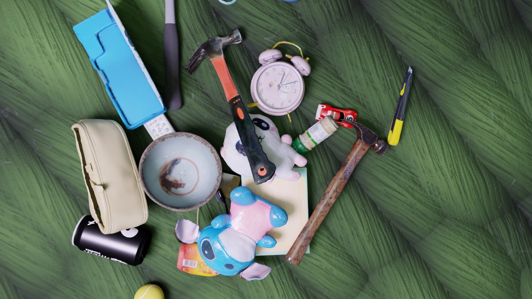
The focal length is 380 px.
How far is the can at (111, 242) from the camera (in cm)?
82.4
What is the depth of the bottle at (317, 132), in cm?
81.1
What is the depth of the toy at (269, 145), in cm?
78.6
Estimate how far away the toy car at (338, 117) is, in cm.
82.6
